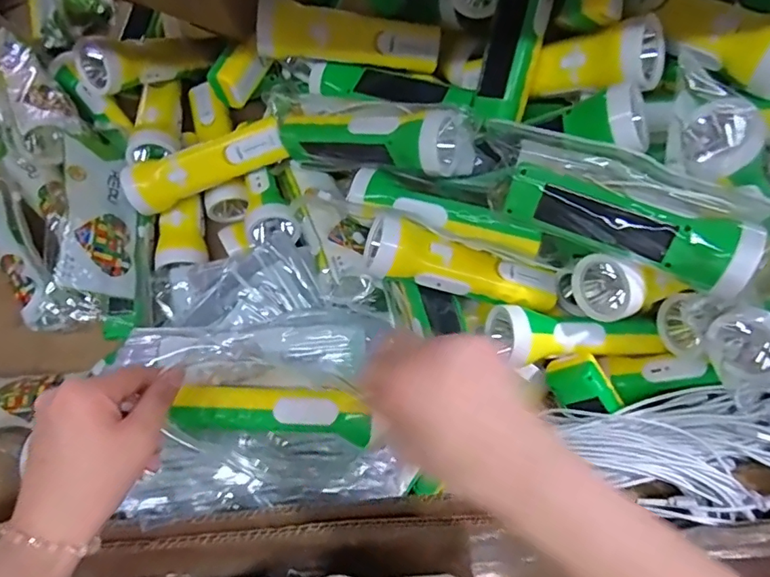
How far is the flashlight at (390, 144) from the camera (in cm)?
45.7
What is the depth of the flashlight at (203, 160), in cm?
51.9
